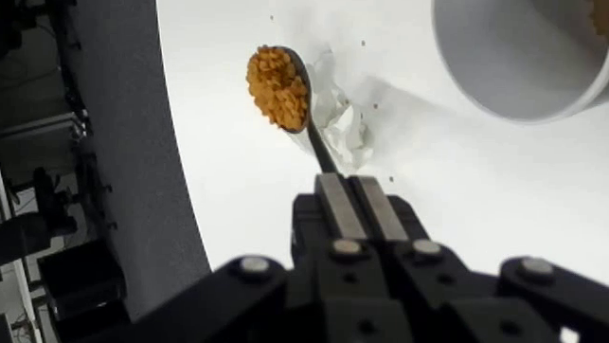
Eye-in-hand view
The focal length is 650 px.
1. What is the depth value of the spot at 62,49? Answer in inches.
Somewhere near 184.1 in.
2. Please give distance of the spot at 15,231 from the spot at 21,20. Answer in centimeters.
approx 152.6 cm
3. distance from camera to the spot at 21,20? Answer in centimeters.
The depth is 421.4 cm.
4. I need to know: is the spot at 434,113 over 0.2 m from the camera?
yes
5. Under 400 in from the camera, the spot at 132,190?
yes
